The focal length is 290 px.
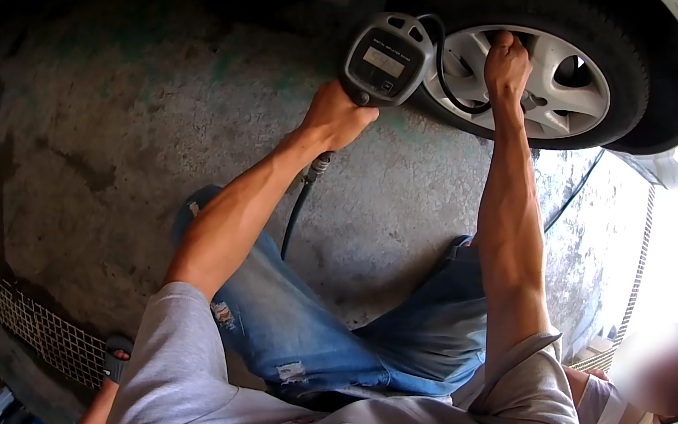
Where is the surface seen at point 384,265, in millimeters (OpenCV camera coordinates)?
(120, 141, 745)

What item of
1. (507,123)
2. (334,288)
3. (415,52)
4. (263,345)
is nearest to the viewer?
(415,52)

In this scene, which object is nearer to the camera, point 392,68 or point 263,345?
point 392,68

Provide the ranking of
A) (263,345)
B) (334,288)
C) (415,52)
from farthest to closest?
(334,288), (263,345), (415,52)

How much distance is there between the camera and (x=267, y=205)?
13.65 inches

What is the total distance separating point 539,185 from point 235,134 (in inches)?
39.01

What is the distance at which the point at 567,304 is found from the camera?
3.142ft

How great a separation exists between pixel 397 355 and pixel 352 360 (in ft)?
0.26

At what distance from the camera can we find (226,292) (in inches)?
14.59

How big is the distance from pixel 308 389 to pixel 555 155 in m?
1.09

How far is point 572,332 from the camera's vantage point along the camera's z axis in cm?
99.0

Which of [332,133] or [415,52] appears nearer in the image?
[415,52]

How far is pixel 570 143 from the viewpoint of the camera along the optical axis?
0.52 metres

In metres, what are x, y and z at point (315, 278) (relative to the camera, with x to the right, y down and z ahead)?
(-0.059, 0.168, 0.707)

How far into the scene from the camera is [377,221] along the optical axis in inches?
28.63

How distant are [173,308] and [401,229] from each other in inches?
23.84

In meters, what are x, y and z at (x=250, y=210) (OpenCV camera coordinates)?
(-0.104, -0.001, 0.326)

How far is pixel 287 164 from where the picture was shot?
1.128 ft

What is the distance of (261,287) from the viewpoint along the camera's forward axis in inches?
15.20

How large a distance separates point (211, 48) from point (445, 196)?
74.5cm

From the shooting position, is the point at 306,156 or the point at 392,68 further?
the point at 306,156

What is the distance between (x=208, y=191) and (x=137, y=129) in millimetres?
400

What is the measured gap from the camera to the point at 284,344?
378mm
